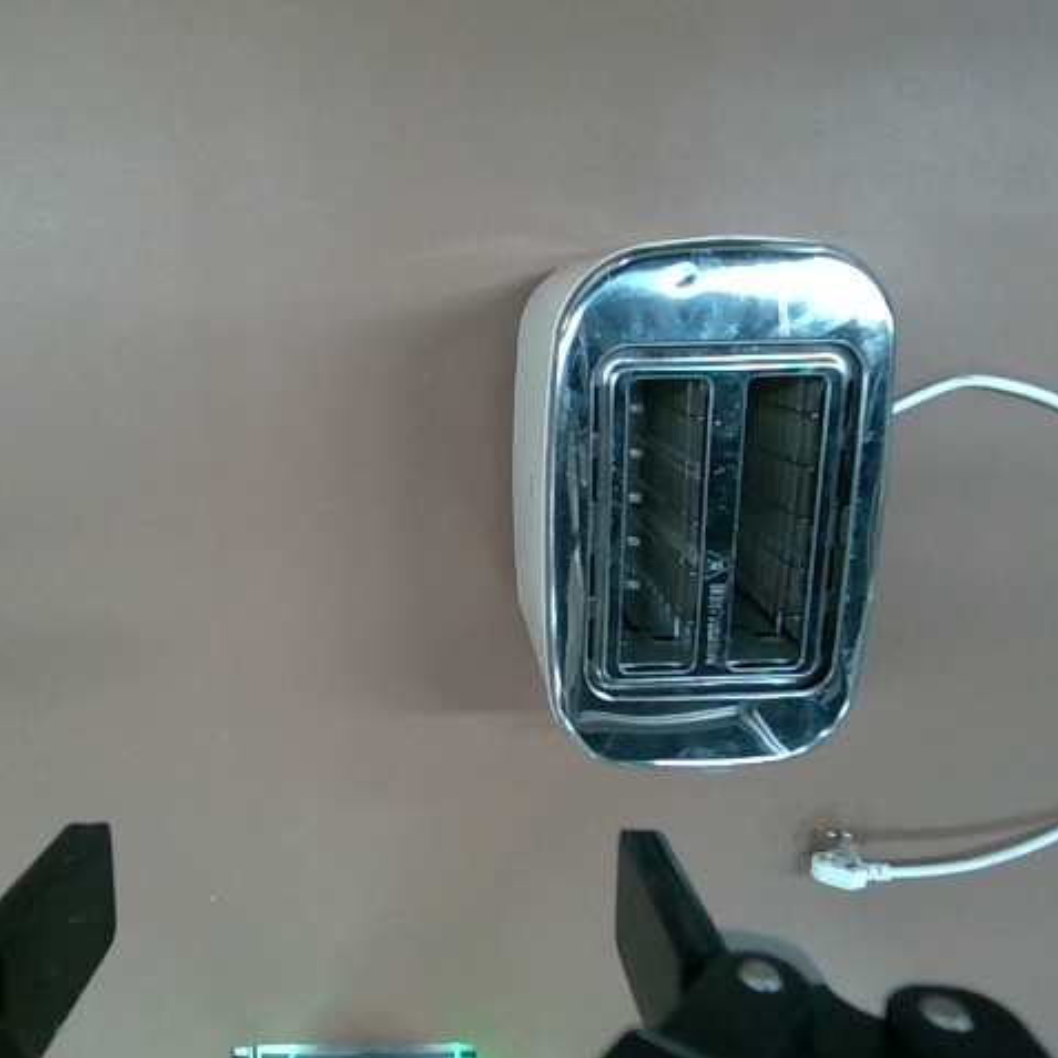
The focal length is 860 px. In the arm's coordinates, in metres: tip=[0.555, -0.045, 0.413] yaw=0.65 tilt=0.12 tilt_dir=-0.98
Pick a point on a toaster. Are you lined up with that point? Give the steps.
Toaster: pixel (710, 535)
Going straight down, the gripper lands at: (410, 478)
Error right in the image ≈ 0.140 m
Error up in the image ≈ 0.003 m
Image right, in the arm's axes = (cos(yaw), sin(yaw)) = (cos(0.65), sin(0.65)) = (0.796, 0.605)
Image up, in the arm's axes = (-sin(yaw), cos(yaw)) = (-0.605, 0.796)
Move = error right × image right + error up × image up = 0.140 × (0.796, 0.605) + 0.003 × (-0.605, 0.796) = (0.110, 0.087) m
Target = tip + move = (0.555, -0.045) + (0.110, 0.087) = (0.665, 0.042) m
Distance to move = √(0.110² + 0.087²) = 0.140 m
Lined up (within 0.02 m)? 0.140 ≥ 0.02, so no
